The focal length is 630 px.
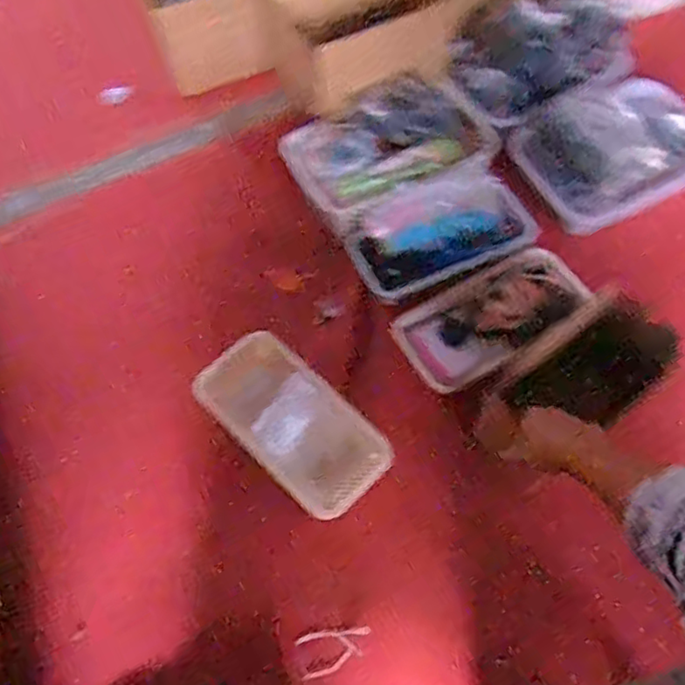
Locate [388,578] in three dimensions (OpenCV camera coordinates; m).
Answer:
(0.055, 0.281, 0.746)

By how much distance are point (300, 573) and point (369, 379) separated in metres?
0.262

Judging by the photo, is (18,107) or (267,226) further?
(18,107)

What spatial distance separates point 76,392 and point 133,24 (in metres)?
0.835

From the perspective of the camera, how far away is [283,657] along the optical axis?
71.5cm

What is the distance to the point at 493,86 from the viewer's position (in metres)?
1.093

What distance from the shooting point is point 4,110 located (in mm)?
1276

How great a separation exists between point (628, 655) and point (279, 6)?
105.4 centimetres

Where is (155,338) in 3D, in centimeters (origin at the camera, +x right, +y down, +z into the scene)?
(-26.1, -0.6, 87.8)

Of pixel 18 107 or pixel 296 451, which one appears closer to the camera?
pixel 296 451

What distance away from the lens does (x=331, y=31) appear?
1.066 m

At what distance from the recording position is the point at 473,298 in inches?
35.02

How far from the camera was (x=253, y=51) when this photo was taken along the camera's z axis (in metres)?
1.120

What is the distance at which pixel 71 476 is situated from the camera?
80.2cm

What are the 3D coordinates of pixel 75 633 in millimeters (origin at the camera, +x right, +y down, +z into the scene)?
(-301, 328, 709)

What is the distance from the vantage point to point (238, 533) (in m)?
0.787

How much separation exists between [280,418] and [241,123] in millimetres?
642

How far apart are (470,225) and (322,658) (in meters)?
0.600

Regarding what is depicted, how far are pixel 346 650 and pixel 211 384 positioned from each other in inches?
14.45

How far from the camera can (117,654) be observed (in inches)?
27.70

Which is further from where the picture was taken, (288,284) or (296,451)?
(288,284)

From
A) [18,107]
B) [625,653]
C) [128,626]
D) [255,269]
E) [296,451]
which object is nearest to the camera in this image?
[625,653]

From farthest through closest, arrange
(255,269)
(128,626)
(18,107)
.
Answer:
(18,107) → (255,269) → (128,626)
